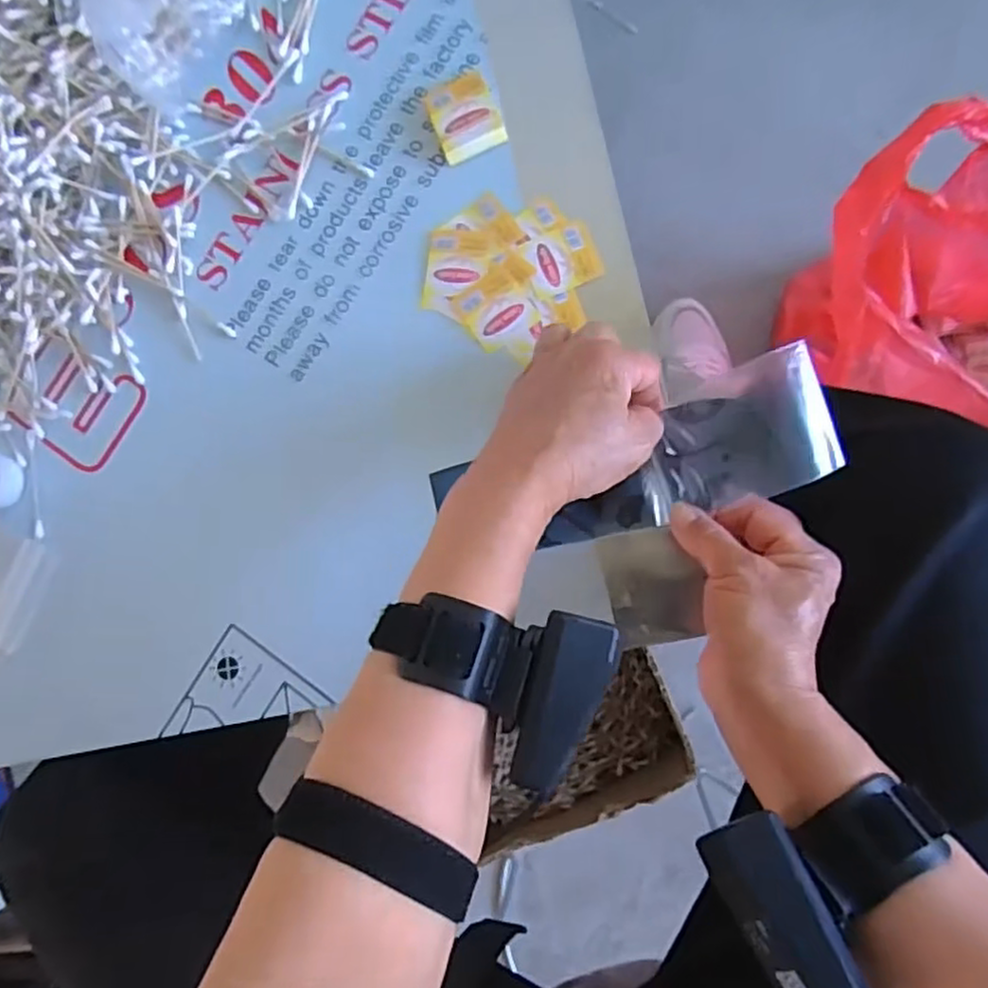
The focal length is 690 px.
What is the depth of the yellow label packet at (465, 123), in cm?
43.6
